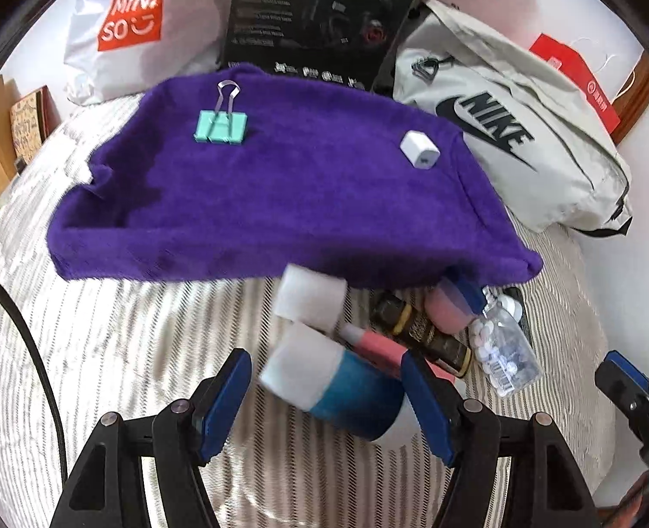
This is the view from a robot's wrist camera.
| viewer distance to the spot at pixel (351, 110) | 247 mm. |
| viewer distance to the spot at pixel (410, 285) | 164 mm. |
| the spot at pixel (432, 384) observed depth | 79 mm. |
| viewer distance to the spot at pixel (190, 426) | 61 mm. |
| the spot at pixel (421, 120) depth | 260 mm. |
